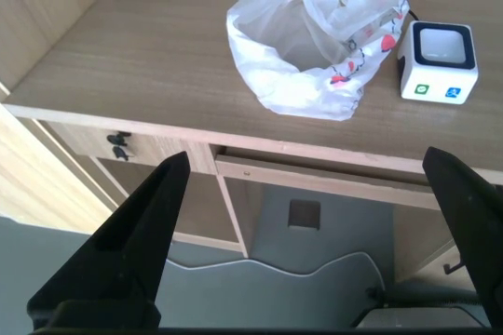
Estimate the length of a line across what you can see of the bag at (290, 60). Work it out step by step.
Real size ≈ 22.2 cm
Opposite edges: (235, 60), (383, 60)
Size in the image = 383 - 235 = 148 px
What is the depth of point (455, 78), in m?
0.44
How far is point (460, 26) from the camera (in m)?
0.47
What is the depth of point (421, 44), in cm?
45.8
